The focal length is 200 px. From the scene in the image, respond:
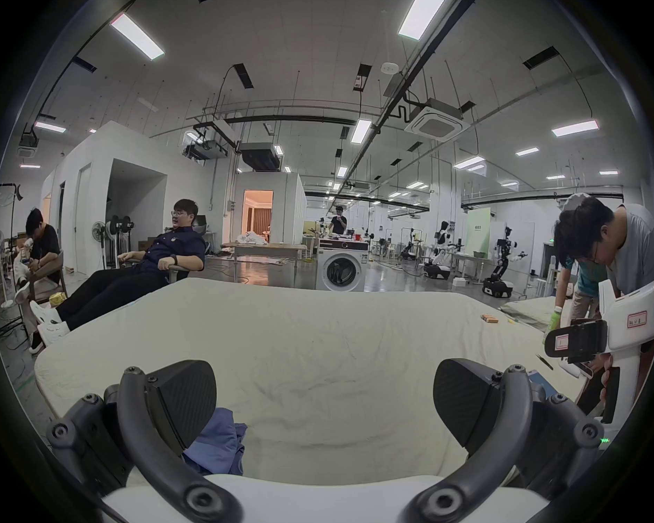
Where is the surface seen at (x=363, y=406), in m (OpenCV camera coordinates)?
(0.078, 0.308, 0.342)

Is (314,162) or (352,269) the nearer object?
(352,269)

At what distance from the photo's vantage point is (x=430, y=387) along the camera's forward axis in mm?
386

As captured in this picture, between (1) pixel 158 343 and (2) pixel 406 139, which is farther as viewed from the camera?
(2) pixel 406 139

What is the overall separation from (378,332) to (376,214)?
8.155m

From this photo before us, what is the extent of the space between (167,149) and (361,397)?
632.2cm

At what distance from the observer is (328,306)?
0.926m

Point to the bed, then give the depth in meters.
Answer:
[316, 340], 0.612 meters

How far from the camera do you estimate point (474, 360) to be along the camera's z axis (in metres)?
0.467

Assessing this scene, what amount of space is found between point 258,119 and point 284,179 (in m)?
2.856

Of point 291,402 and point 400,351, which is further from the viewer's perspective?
point 400,351

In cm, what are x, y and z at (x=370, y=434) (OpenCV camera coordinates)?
(8.2, 32.1, 26.6)

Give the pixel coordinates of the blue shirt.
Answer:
(216,443)

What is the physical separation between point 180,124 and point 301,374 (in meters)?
8.630

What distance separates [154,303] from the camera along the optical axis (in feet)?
2.100

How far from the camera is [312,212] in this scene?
850.3 cm

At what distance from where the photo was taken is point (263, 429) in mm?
259

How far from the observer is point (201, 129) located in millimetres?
4244

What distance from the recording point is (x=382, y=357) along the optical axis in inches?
20.91
